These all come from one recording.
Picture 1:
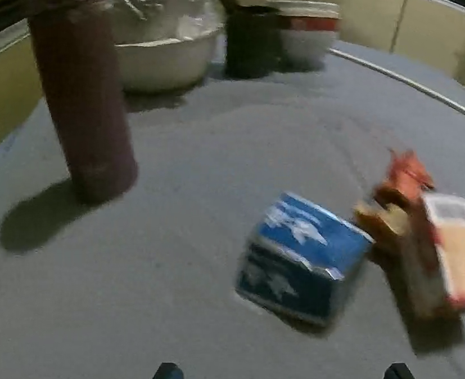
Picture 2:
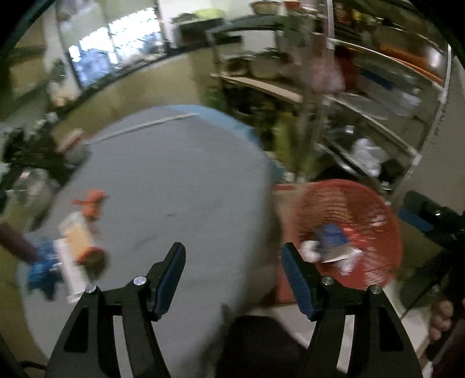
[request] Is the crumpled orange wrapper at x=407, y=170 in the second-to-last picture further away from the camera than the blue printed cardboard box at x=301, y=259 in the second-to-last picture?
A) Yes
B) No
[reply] A
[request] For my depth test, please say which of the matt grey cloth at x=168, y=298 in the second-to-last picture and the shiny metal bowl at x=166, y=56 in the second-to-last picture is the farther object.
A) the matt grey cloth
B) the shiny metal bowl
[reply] B
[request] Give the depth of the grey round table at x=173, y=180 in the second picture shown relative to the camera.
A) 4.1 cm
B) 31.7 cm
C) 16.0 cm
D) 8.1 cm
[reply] B
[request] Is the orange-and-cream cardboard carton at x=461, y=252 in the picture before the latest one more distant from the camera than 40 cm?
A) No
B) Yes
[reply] A
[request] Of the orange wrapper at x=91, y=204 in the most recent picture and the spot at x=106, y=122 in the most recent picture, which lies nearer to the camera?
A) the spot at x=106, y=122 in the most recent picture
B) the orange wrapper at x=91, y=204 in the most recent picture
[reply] B
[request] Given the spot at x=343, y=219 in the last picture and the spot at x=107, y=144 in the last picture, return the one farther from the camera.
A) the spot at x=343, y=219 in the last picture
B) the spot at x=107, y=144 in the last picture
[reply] B
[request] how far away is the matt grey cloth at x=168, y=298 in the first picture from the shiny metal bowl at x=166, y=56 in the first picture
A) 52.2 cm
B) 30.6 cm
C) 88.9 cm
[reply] B
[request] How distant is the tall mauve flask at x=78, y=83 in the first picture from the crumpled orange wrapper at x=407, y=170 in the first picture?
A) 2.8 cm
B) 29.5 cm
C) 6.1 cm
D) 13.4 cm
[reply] B
